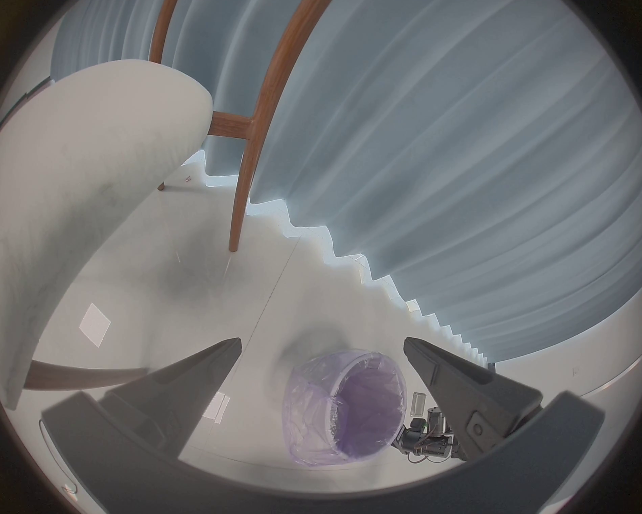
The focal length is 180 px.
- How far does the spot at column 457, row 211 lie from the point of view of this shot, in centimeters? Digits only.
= 43.9
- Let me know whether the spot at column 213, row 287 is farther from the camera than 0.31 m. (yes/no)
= Yes.
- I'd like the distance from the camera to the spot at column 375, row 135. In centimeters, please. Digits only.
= 32.4
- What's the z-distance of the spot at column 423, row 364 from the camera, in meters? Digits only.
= 0.070
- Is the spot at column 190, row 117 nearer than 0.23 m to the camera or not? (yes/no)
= Yes.
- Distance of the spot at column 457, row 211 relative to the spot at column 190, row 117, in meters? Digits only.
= 0.622
